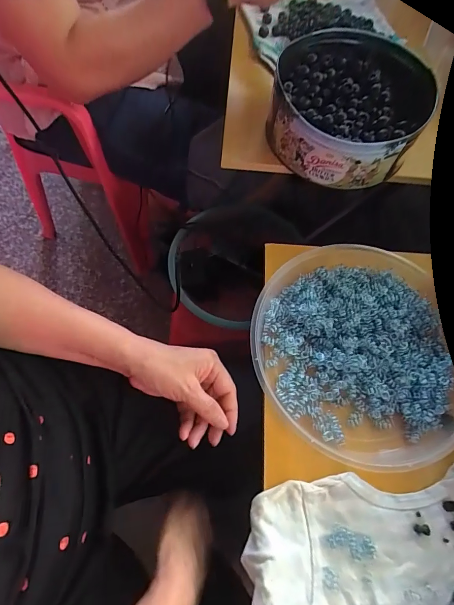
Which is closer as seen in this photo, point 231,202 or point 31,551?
point 31,551

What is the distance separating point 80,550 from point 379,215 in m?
0.731

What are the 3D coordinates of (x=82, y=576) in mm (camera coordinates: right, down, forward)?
(-137, 260, 335)

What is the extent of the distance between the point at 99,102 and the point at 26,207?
25.85 inches

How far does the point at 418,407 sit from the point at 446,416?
3.4 cm

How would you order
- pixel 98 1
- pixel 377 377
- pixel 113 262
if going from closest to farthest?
pixel 377 377 < pixel 98 1 < pixel 113 262

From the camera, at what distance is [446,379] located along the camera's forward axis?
363 mm

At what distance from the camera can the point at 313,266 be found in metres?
0.416

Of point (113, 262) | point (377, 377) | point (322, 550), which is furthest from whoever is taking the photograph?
point (113, 262)

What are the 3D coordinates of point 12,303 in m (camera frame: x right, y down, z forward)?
(-0.200, 0.001, 0.330)

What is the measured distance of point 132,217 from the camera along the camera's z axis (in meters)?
0.783

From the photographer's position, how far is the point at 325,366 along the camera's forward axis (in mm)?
375

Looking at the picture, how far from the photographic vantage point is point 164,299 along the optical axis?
3.113 feet

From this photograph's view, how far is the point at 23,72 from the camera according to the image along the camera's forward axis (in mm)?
545

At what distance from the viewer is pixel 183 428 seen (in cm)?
36.5

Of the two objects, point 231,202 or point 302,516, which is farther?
point 231,202

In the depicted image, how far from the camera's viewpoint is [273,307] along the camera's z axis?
1.299 feet

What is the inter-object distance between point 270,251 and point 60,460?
1.048 ft

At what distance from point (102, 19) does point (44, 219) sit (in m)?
0.656

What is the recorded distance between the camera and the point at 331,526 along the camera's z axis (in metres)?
0.321

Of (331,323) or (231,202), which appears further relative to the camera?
(231,202)

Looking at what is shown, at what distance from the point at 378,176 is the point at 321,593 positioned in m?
0.435

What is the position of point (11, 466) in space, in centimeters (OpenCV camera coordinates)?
(-17.4, 13.2, 28.5)
